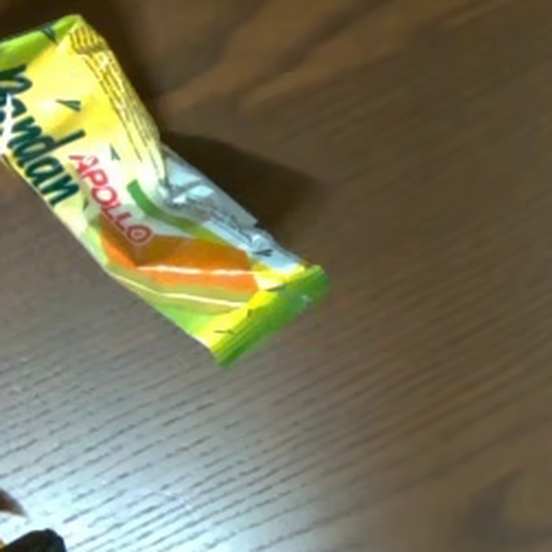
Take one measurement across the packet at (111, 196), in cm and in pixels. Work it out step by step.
Actual size ≈ 3.9 cm
Endpoints: (73, 233), (164, 147)
Size in pixels = √((164 − 73)² + (233 − 147)²) = 125 px
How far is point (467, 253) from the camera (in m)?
0.28
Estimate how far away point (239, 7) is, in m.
0.23
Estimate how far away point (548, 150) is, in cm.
27.5
